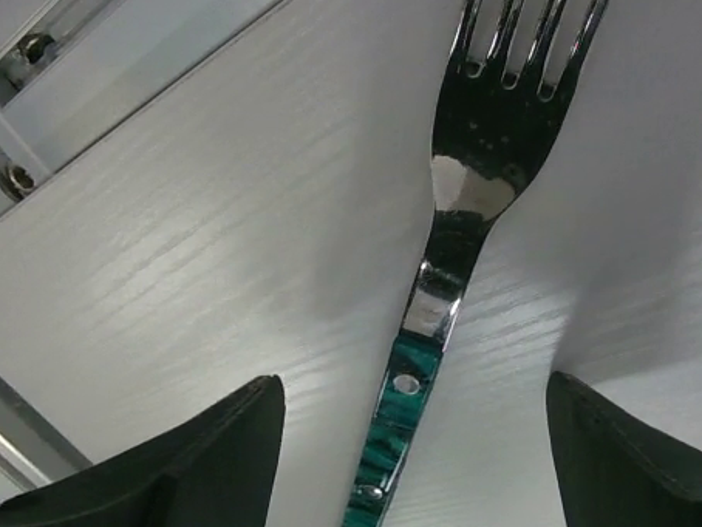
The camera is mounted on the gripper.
Question: From the camera's view, which side of the gripper is the rail at [0, 81] not on, left or right?
Answer: right

Question: In a frame centered on the fork at [441, 251] with image x pointing right, is the x coordinate of the rail at [0, 81] negative or positive?
Answer: negative

